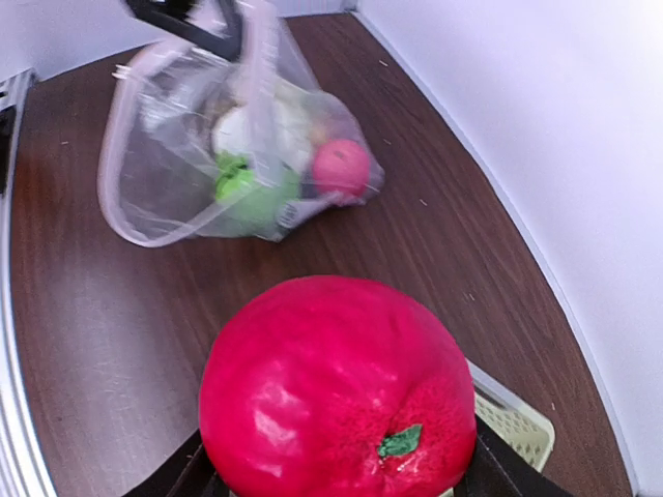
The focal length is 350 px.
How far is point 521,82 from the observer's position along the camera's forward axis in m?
0.43

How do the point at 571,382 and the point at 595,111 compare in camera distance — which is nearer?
the point at 595,111

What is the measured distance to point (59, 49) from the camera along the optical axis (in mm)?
446

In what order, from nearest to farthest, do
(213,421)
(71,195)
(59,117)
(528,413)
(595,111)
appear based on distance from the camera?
(213,421)
(528,413)
(595,111)
(71,195)
(59,117)

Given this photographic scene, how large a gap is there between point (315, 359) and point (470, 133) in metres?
0.59

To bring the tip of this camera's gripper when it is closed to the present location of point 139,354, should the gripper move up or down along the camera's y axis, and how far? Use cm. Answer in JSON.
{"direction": "down", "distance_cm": 6.2}

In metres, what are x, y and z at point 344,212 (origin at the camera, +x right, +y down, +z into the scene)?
(0.010, -0.042, 0.442)

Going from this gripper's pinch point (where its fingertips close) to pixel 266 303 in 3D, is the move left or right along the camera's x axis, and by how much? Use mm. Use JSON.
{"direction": "left", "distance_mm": 17}

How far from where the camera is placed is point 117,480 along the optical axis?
261 mm

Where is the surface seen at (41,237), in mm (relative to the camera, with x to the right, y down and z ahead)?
(-385, -11, 347)

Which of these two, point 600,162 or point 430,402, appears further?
point 600,162

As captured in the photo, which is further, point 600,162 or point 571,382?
point 571,382

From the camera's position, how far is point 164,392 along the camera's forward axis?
31.4cm

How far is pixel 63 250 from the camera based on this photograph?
34.8 cm

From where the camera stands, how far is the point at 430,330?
2.94 inches

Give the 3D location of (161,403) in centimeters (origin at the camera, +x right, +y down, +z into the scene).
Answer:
(-18.2, 16.3, 30.8)

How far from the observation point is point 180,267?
37.3cm

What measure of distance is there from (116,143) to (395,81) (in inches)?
20.15

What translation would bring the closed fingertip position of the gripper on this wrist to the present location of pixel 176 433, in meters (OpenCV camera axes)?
(-0.165, 0.137, 0.207)

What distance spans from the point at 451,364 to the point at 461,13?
0.59 m

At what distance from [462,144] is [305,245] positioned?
1.067 feet

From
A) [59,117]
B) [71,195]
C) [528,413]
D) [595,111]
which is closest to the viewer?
[528,413]

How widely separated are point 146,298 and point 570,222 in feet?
1.85

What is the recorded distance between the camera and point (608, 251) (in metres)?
0.38

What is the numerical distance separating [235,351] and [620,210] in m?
0.48

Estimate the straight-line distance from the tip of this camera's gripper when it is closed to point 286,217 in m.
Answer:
0.29

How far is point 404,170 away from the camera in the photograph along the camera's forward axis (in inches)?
19.33
